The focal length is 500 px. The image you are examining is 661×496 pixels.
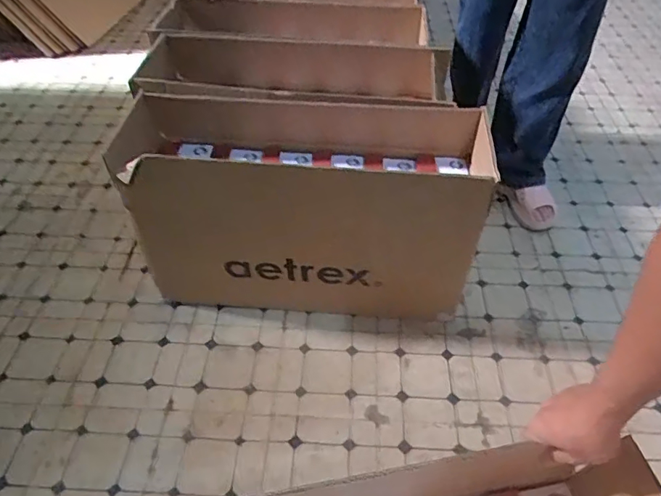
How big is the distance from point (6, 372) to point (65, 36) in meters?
1.556

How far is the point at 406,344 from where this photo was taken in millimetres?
1066

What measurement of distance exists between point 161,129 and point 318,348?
0.565 m

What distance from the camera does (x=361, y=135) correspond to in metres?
1.023

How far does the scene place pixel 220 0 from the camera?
1.410 m

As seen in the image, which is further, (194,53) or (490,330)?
(194,53)

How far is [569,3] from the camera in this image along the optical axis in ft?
3.393

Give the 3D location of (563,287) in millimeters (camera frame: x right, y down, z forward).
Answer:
(551, 93, 1183)

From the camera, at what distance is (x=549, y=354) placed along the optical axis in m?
1.055

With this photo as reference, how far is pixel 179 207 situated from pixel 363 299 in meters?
0.413

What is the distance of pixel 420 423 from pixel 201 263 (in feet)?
1.766

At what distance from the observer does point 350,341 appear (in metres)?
1.073

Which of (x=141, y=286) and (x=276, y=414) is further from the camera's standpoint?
(x=141, y=286)

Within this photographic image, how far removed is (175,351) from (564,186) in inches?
44.23

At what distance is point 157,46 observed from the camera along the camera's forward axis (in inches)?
46.22

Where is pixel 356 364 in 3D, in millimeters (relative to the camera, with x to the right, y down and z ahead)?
(54, 243, 1039)

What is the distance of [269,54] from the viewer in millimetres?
1178

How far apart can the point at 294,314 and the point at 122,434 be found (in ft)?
1.360

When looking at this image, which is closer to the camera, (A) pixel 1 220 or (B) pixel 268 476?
(B) pixel 268 476

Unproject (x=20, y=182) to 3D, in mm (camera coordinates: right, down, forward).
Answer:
(-899, -189, 1463)

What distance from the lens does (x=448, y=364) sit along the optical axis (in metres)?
1.037

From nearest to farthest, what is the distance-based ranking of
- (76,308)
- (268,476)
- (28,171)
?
(268,476)
(76,308)
(28,171)

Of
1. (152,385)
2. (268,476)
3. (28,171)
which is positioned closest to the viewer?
(268,476)
